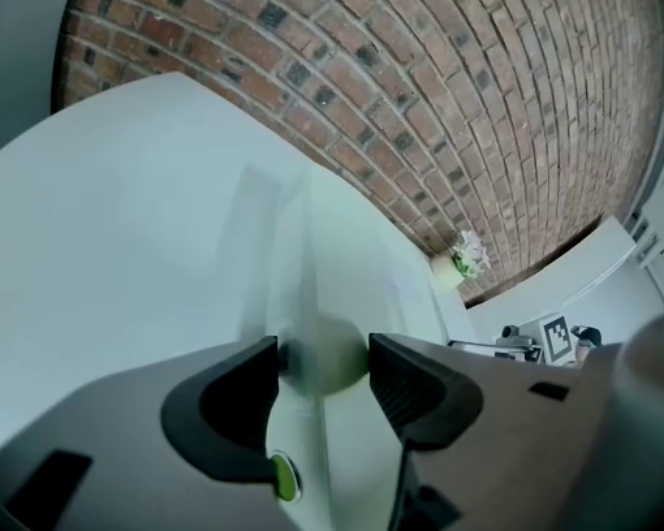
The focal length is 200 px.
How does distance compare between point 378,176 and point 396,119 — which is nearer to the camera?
point 396,119

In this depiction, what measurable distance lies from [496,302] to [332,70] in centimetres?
153.1

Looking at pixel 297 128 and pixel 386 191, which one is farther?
pixel 386 191

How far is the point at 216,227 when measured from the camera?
0.171 m

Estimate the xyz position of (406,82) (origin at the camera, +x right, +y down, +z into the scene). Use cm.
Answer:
(15.1, -35.2, 27.3)

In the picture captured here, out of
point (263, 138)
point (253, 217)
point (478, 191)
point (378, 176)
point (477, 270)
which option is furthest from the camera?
point (477, 270)

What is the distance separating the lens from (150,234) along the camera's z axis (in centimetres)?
12.0

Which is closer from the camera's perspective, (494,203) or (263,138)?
(263,138)

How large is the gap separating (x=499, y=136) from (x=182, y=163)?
67.4 cm

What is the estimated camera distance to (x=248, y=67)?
230 millimetres

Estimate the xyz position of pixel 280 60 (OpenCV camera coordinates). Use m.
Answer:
(-0.091, -0.359, 0.231)

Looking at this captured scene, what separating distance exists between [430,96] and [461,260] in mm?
469

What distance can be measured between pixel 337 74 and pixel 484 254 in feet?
2.229

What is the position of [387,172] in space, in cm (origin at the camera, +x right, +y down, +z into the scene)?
(14.0, -23.1, 44.7)

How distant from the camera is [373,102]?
12.09 inches

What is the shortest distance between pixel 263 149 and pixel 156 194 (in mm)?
206

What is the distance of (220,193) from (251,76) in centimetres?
27.3

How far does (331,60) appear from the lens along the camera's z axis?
9.41 inches

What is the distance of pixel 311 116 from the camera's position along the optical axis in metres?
0.326

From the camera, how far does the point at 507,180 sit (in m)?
0.471

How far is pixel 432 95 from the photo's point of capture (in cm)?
29.2

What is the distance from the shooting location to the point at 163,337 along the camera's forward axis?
10.4 cm

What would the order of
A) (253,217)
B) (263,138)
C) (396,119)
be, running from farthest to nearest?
(396,119)
(263,138)
(253,217)
